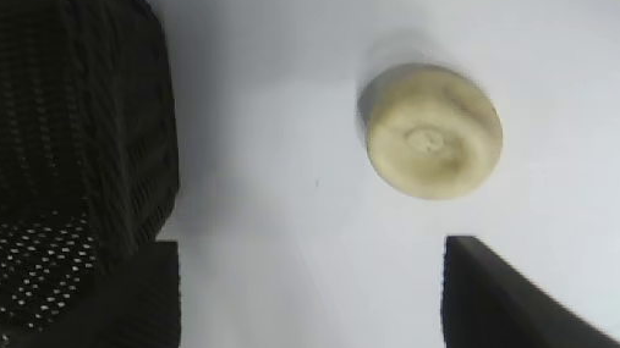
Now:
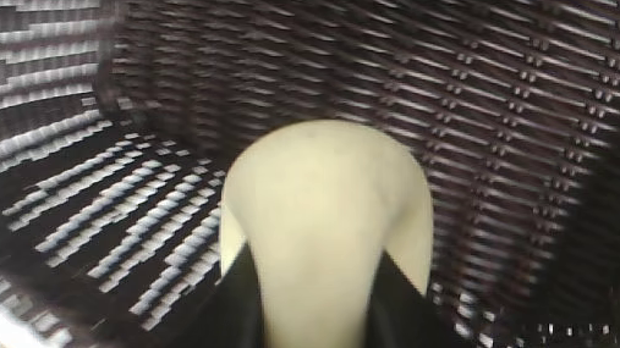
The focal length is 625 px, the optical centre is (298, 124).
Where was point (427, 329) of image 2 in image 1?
on the gripper
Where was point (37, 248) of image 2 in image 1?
out of view
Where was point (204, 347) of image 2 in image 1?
on the gripper
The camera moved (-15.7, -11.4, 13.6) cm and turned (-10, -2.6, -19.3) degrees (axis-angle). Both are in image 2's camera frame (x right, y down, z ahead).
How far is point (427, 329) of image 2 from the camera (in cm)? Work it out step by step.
Same point in image 1: it moves with the camera, so can't triangulate
Depth by eye ~ 8.4 cm
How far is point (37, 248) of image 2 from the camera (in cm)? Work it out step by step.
Same point in image 1: out of view, so can't triangulate
Depth by eye ~ 22.4 cm
